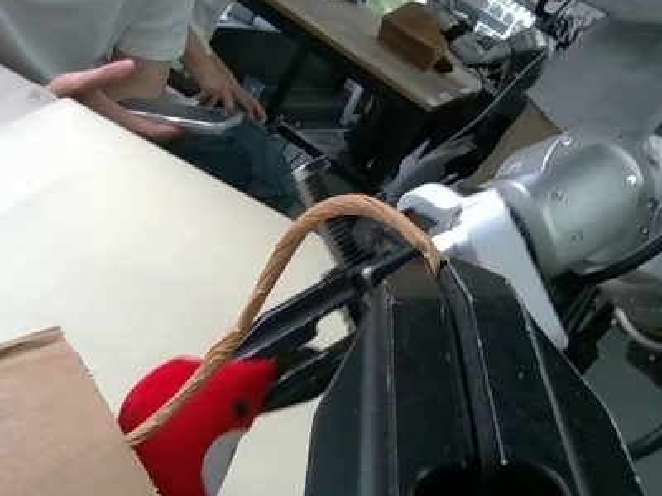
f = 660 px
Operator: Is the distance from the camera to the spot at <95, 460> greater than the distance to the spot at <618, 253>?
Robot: no
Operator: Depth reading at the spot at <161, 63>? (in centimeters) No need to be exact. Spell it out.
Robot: ninety-one centimetres
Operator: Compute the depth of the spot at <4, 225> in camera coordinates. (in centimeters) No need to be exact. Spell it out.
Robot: forty-five centimetres
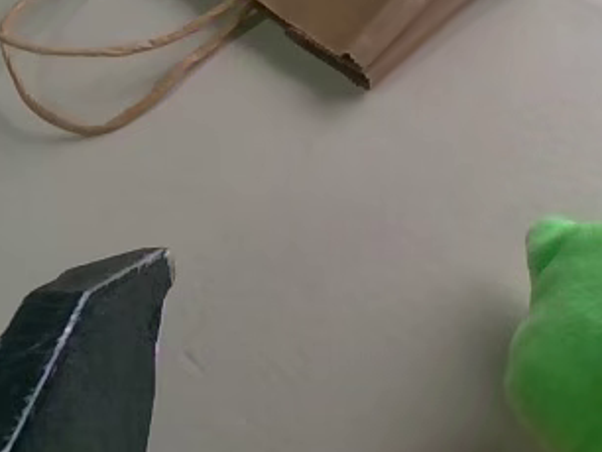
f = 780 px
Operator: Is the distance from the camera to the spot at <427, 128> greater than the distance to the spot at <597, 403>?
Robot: yes
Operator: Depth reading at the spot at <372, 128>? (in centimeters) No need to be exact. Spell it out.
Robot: twenty-eight centimetres
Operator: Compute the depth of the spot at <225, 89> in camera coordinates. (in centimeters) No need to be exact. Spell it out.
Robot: thirty centimetres
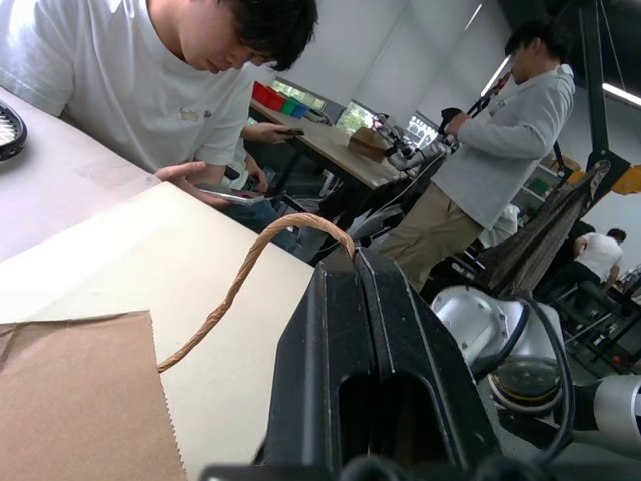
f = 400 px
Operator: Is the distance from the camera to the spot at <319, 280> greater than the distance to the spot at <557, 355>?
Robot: no
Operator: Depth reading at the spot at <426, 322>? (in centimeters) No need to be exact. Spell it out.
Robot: seven centimetres
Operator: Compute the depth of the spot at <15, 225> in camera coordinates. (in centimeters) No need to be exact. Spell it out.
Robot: forty centimetres
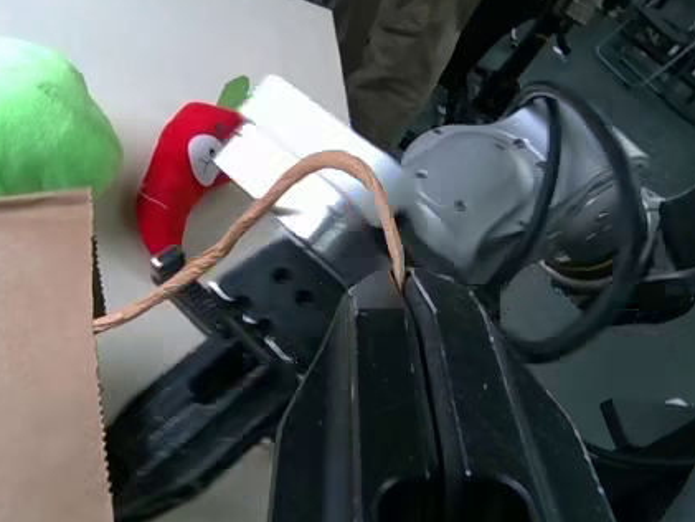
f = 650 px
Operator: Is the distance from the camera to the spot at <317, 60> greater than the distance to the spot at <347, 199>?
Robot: yes
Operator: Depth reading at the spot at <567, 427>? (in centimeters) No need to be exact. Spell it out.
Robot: six centimetres
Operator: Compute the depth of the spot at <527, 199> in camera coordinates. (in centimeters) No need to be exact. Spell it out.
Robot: twenty-four centimetres
